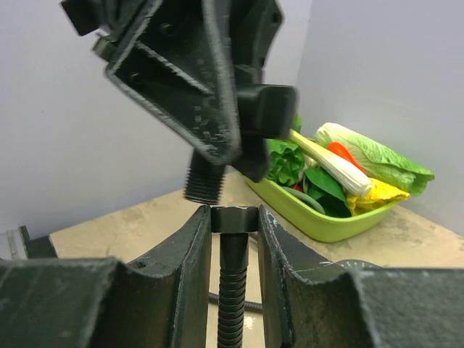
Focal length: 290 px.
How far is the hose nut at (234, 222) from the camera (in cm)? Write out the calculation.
Real size: about 1.2 cm
Edges: (234, 206), (234, 233)
Size in the image = 233 - 206 = 27 px
Distance = focal length * real size / size in the image = 290 * 1.2 / 27 = 12.9 cm
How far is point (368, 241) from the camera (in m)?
0.59
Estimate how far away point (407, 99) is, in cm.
64.2
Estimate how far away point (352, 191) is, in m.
0.55
